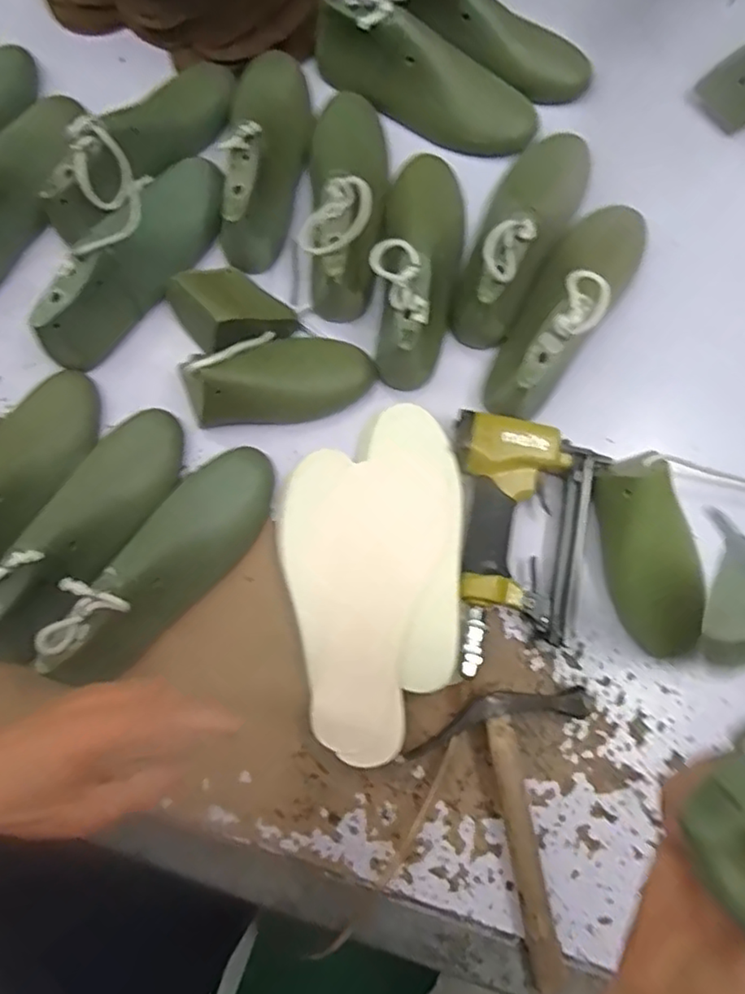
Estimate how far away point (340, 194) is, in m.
0.583
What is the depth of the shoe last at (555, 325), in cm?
59.2
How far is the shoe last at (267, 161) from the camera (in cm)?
62.9
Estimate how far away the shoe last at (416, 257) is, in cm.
60.0
